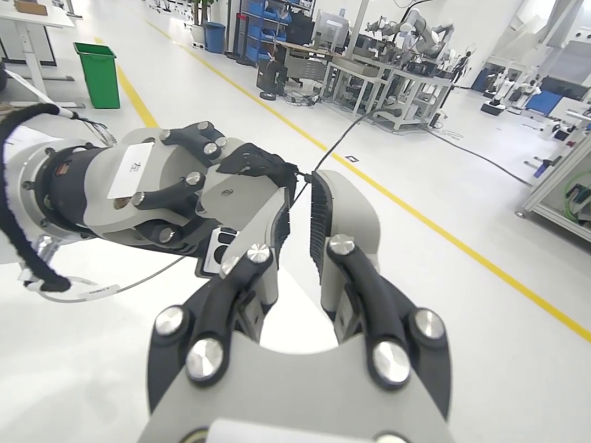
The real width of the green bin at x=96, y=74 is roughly 26.1 cm.
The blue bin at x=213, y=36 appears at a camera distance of 488.9 cm.
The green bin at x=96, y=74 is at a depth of 208.9 cm.
